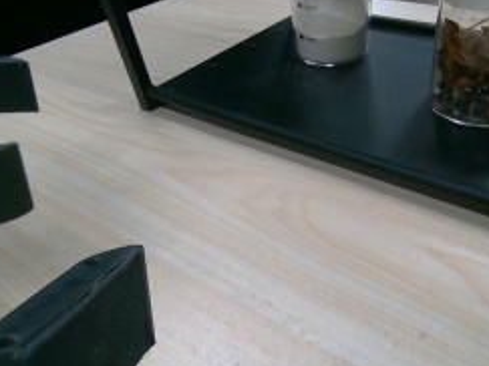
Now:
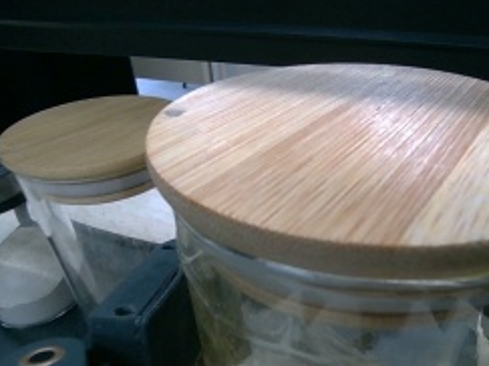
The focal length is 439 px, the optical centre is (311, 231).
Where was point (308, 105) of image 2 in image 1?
out of view
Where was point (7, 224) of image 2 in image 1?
out of view
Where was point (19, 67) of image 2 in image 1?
out of view
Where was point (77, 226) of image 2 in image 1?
out of view
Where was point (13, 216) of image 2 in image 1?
out of view
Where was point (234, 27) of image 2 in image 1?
out of view
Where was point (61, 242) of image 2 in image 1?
out of view
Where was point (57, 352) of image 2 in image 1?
on the gripper
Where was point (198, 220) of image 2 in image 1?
out of view
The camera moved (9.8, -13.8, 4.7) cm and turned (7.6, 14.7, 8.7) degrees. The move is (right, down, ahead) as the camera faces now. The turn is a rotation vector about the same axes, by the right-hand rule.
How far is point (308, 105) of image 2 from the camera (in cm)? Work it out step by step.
Match in image 1: out of view, so can't triangulate
Depth by eye ≈ 8.0 cm
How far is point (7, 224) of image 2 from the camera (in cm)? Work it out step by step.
Match in image 1: out of view, so can't triangulate
Depth by eye ≈ 24.5 cm
